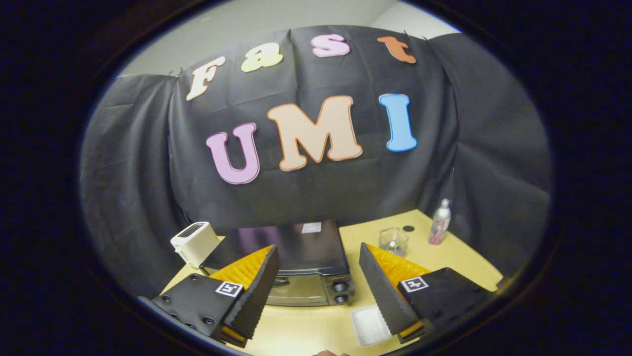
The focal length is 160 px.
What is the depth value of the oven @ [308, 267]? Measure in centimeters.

From the lens, the oven @ [308, 267] is about 25.5 cm away.

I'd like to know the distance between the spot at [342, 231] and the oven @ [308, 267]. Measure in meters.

distance from the spot at [342, 231] to the oven @ [308, 267] is roughly 0.476 m

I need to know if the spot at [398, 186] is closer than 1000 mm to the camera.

Yes.

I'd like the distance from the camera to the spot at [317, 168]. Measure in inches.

The spot at [317, 168] sits 26.9 in from the camera.

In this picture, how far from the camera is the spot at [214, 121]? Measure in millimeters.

The camera is separated from the spot at [214, 121] by 628 mm.

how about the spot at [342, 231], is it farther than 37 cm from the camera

Yes.

